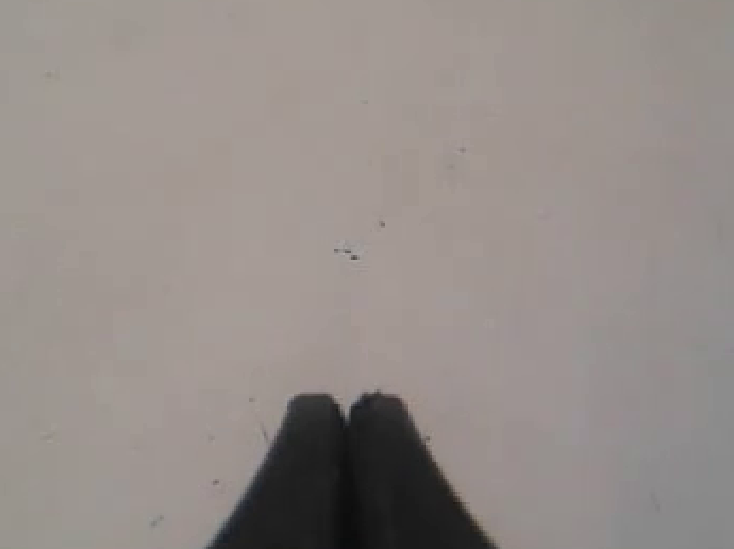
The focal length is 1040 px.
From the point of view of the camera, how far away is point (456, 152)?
1.112ft

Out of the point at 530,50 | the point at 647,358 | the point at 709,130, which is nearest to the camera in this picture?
the point at 647,358

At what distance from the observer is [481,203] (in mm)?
321

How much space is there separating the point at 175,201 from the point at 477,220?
0.100m

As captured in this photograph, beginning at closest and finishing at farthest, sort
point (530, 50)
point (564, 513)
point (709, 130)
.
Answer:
point (564, 513) → point (709, 130) → point (530, 50)

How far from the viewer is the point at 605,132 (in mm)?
336

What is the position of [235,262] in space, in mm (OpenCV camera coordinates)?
(-40, -4, 317)

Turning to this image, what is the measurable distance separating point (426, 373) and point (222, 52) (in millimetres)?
178

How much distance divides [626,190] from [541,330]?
61mm

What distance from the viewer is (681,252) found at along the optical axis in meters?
0.298

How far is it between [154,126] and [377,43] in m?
0.089

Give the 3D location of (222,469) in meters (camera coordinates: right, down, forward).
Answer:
(-0.037, 0.049, 0.268)

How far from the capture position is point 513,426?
0.869 ft

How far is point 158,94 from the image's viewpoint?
384 mm

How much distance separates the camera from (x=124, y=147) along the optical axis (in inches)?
14.34

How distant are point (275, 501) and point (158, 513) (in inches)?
7.04

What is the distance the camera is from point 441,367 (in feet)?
0.919

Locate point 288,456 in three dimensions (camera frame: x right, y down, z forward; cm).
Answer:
(-0.8, 1.7, 10.1)

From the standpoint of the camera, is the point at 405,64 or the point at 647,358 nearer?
the point at 647,358

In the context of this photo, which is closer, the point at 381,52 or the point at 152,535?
the point at 152,535

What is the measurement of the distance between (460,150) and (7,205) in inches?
6.05

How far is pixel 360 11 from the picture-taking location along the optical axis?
405 millimetres

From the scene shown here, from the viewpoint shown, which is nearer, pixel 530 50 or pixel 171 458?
pixel 171 458
